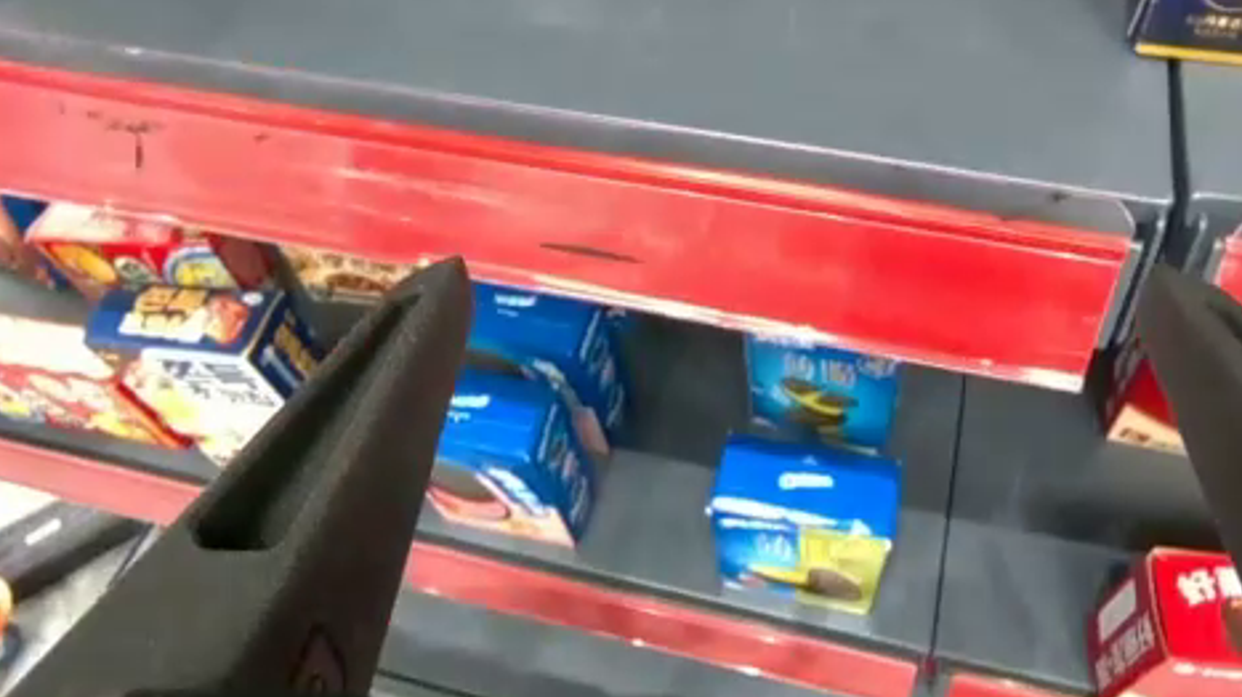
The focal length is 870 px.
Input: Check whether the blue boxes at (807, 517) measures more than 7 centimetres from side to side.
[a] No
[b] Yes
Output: [b]
